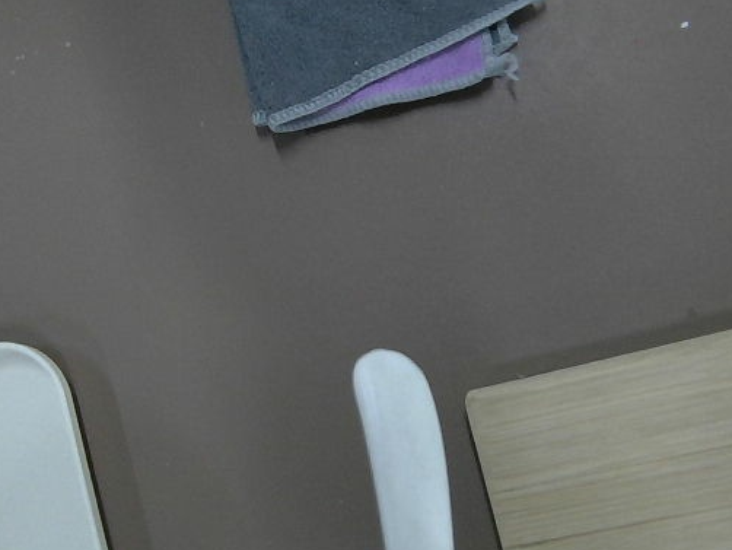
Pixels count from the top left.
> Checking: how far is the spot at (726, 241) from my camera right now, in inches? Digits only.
11.0
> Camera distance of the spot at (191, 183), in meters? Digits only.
0.325
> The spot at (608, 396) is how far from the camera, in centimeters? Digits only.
27.2
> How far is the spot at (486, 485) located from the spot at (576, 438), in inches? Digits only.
1.6
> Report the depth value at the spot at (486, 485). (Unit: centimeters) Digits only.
28.0
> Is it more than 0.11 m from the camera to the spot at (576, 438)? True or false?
True
